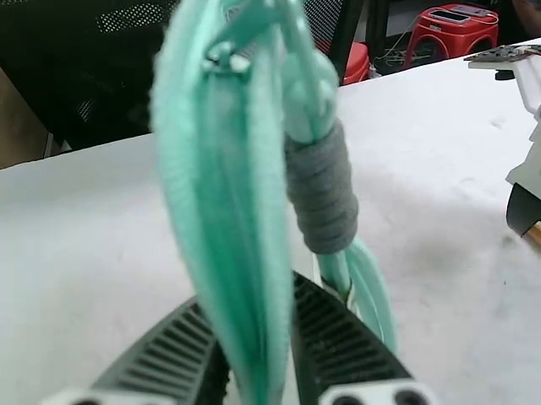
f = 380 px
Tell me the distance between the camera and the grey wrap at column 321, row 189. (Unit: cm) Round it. I'd estimate 11 cm.
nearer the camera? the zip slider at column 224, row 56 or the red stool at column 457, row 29 The zip slider sits closer.
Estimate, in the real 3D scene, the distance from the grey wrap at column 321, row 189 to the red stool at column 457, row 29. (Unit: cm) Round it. Looks like 175 cm.
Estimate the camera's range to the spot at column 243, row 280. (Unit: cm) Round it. Approximately 10 cm.
